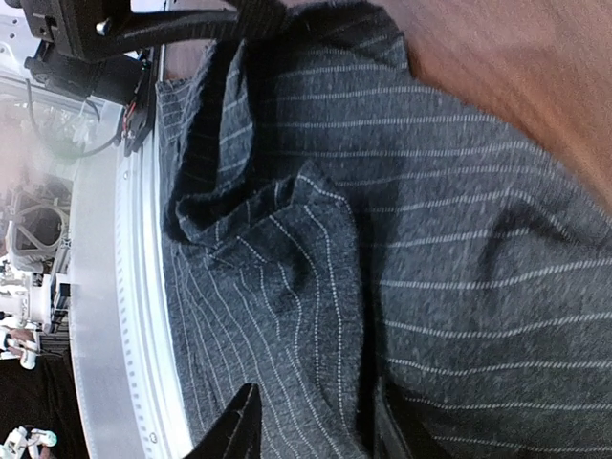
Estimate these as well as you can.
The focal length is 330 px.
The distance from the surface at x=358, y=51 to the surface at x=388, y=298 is 10.1cm.
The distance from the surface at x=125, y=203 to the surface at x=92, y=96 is 14.7cm.
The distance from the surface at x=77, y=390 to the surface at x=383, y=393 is 72.4cm.
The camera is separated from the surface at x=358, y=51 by 12.4cm.
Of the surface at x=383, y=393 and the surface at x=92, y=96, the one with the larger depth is the surface at x=92, y=96.
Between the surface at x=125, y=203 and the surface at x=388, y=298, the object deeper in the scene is the surface at x=125, y=203.
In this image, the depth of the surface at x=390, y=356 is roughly 9.2cm.
